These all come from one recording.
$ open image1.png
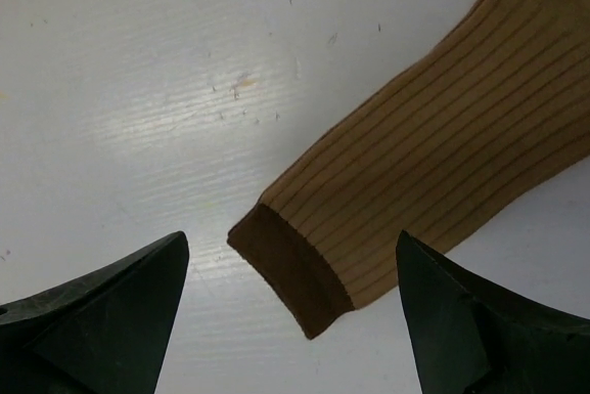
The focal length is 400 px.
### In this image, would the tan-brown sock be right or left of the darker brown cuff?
right

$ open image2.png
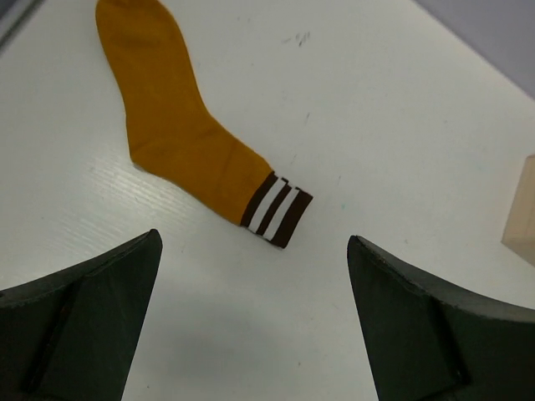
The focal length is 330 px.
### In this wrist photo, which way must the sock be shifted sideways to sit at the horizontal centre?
right

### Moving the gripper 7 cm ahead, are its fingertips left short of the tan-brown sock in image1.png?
no

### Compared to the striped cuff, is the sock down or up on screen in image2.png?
up

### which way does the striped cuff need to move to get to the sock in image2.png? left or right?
left

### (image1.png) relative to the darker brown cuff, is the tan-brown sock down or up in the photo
up

